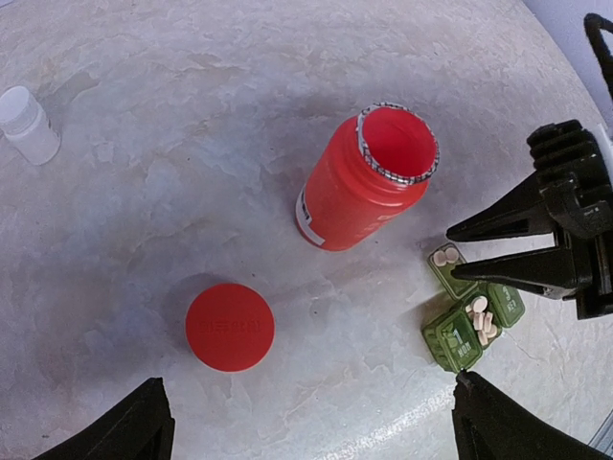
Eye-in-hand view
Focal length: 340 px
**Question:** Which way should the camera turn, left or right, for the small white bottle near column 24, row 122 to leave the frame before whatever is at the centre of the current view does?
A. right
B. left
**Answer:** A. right

**Question:** Would it be wrong to deny that the red plastic bottle near column 377, row 163 is to the right of the small white bottle near column 24, row 122, from the camera's perspective?
A. no
B. yes
**Answer:** B. yes

